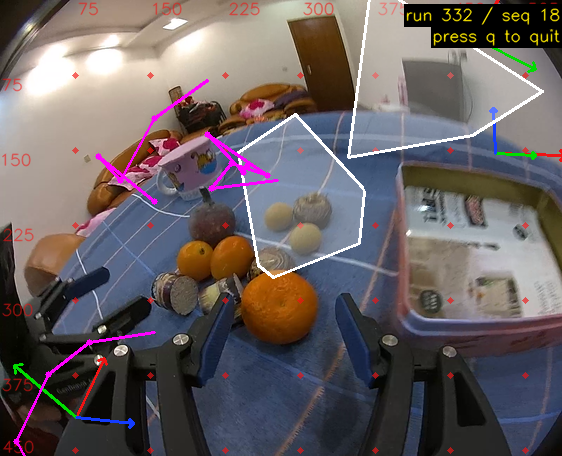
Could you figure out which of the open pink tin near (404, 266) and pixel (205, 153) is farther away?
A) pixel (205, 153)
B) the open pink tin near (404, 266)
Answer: A
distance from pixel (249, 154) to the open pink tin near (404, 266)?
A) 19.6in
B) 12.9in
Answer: B
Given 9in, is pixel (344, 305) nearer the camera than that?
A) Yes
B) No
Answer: A
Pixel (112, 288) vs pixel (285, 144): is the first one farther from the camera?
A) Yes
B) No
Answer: B
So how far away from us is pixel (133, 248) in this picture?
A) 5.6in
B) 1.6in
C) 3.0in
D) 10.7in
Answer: D
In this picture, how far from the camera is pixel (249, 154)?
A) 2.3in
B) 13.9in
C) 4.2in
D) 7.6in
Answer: B
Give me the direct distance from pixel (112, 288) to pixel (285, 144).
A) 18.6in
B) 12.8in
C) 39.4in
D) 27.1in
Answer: B
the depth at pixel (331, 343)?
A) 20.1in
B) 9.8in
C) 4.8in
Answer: C
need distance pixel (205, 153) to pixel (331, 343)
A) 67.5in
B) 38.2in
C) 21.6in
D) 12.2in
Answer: D
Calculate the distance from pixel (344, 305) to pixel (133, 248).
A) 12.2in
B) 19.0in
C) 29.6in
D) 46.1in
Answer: A
